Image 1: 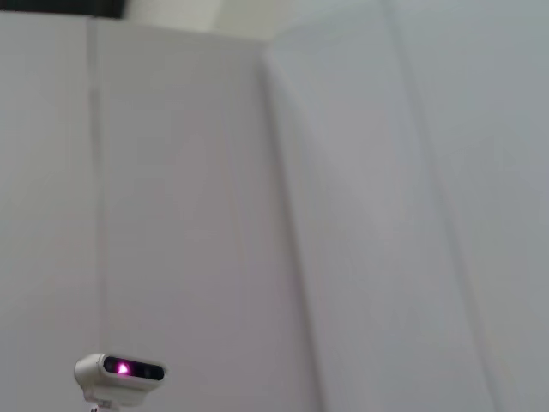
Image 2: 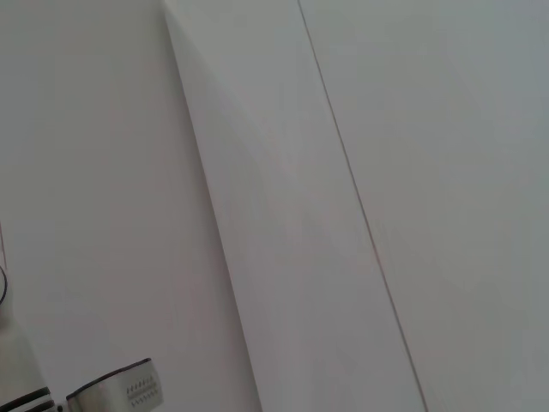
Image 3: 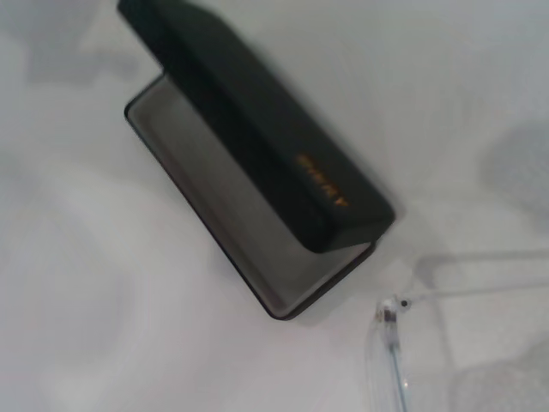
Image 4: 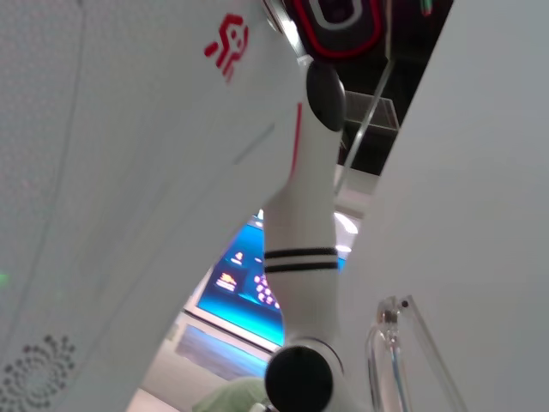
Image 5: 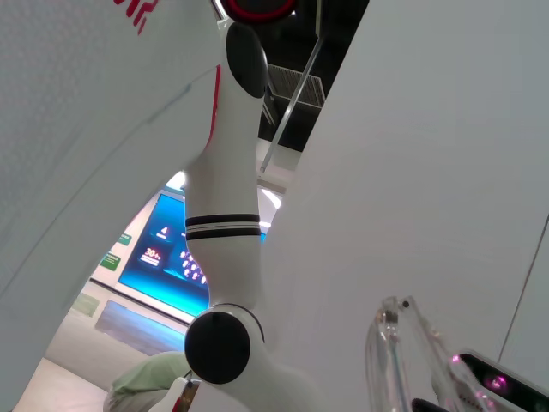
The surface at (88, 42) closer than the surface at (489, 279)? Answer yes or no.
yes
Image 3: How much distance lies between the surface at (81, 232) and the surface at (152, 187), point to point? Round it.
2 in
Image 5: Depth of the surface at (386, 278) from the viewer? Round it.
30 in
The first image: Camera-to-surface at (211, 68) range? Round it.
36 in
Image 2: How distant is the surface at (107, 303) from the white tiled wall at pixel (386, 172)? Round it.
21 in
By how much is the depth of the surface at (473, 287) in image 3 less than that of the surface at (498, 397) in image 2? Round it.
9 in
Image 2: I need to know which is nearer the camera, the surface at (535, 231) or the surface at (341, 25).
the surface at (535, 231)
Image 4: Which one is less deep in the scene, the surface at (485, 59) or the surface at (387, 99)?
the surface at (485, 59)
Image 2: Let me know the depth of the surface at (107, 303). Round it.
34 in
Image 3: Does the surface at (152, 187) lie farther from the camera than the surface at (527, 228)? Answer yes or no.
yes
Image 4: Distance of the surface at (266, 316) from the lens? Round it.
182 in
